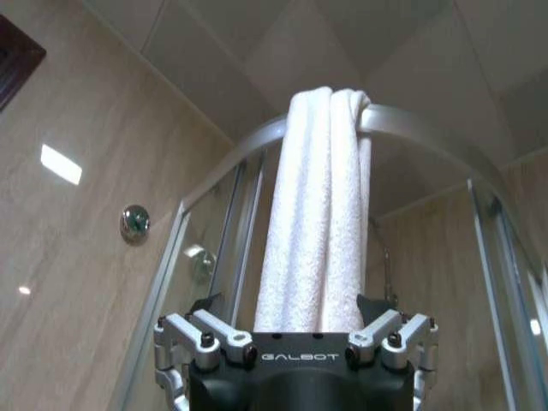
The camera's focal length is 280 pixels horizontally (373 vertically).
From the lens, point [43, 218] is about 76.2 cm away.
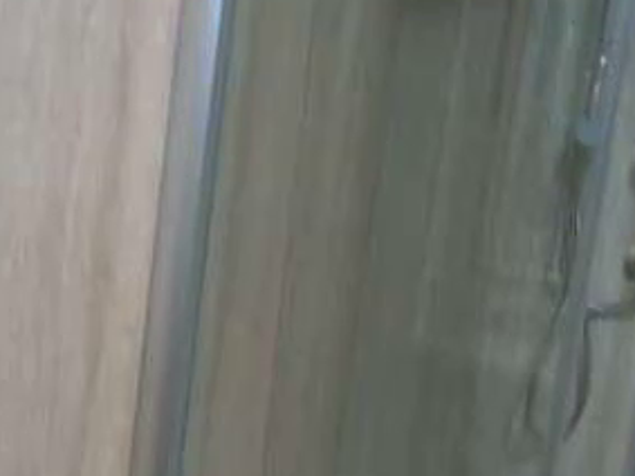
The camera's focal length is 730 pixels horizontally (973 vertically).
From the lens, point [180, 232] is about 70.3 cm away.
